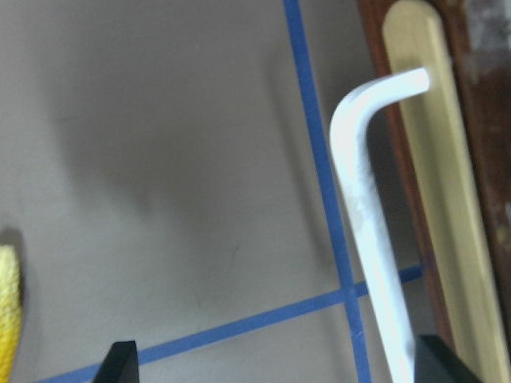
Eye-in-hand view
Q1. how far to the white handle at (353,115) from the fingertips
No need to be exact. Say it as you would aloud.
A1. Nine centimetres

